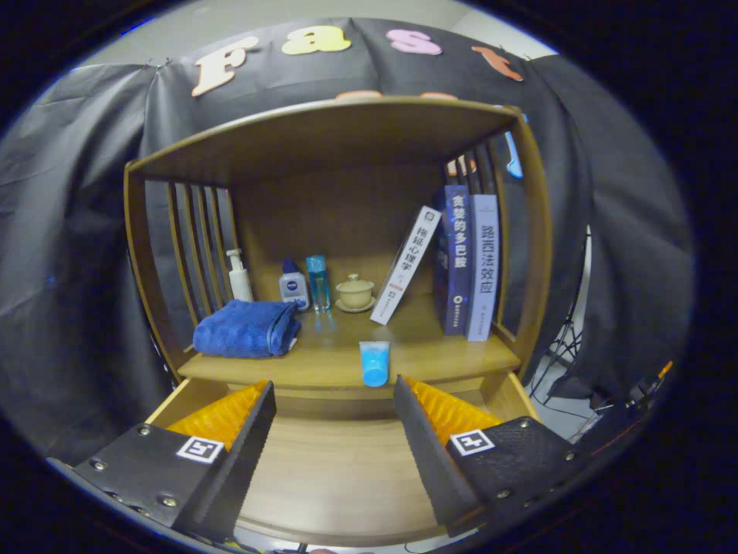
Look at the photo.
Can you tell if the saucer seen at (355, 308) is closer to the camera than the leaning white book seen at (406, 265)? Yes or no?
no
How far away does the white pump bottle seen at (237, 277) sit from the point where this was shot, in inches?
That's 19.9 in.
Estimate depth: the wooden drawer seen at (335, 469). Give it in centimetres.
Close to 24.8 cm.
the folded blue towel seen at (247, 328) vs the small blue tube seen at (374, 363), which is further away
My answer is the folded blue towel.
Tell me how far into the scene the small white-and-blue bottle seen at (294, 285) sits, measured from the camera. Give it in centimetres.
About 54.7 cm.
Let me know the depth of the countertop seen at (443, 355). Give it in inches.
About 13.5 in from the camera.
